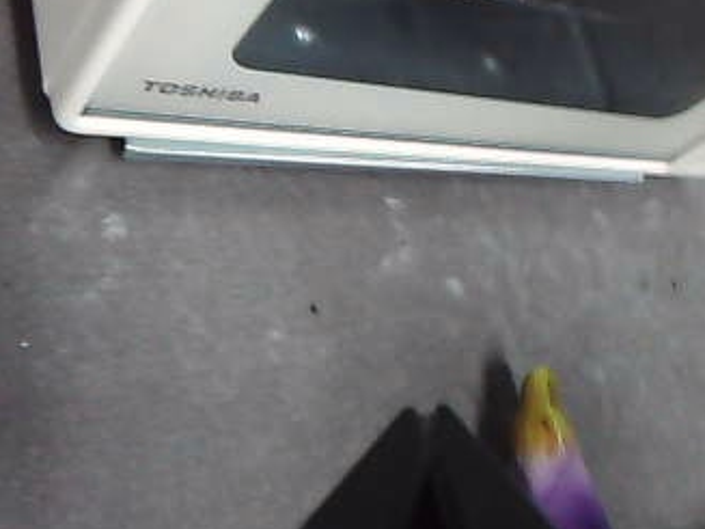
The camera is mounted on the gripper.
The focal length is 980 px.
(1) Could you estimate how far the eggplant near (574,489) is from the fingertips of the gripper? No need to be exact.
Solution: about 250 mm
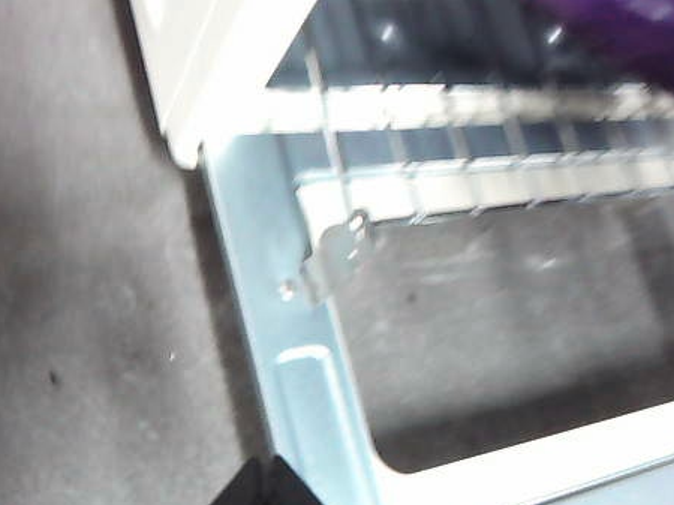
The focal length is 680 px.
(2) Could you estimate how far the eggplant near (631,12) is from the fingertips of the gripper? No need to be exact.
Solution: about 233 mm
